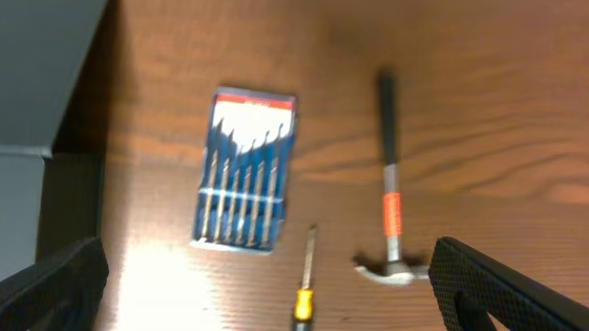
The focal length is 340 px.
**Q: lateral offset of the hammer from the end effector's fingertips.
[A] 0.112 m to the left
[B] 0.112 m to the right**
B

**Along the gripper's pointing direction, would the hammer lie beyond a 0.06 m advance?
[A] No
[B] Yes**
B

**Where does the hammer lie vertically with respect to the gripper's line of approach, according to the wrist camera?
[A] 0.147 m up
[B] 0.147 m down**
B

